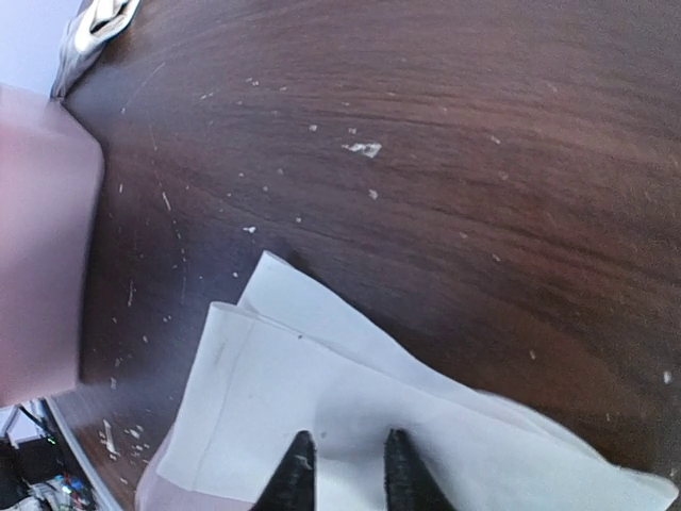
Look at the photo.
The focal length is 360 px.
Question: What's the distance to the point at [112, 315] from the camera position, in inches?
Answer: 7.6 in.

Question: the point at [35, 227] vs the point at [69, 257], which is further away
Answer: The farther one is the point at [69, 257].

Question: Compare the depth of the point at [239, 119] and the point at [469, 269]; which is closer to the camera?
Answer: Should be the point at [469, 269].

Question: distance from camera to the point at [433, 423], in inches?
Answer: The camera is 3.4 in from the point at [433, 423].

Question: What is the depth value of the point at [600, 148], in inches?
Answer: The point at [600, 148] sits about 2.7 in away.

